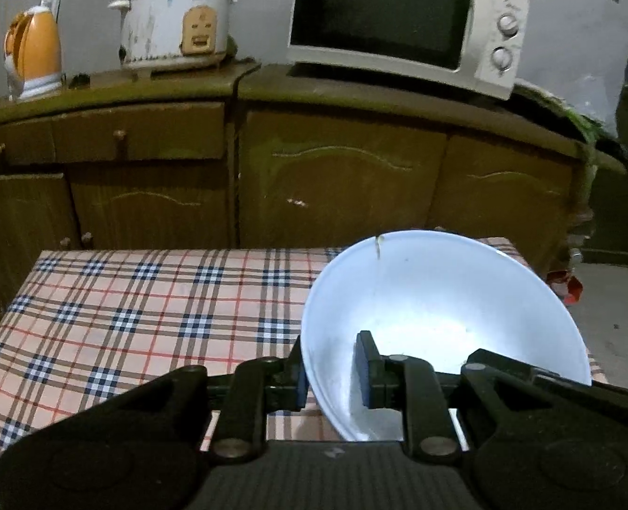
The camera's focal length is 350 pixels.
Compare the spot at pixel column 122, row 317 with the spot at pixel column 472, row 47: which one is closer to the camera?
the spot at pixel column 122, row 317

The spot at pixel column 597, row 234 and the spot at pixel column 492, row 257: which one is nearer to the camera?
the spot at pixel column 492, row 257

How much farther from the viewer is the spot at pixel column 614, row 187 than the spot at pixel column 402, row 252?
106.6 cm

How far away from the viewer does the spot at pixel column 606, row 202 sit?
129.4 cm

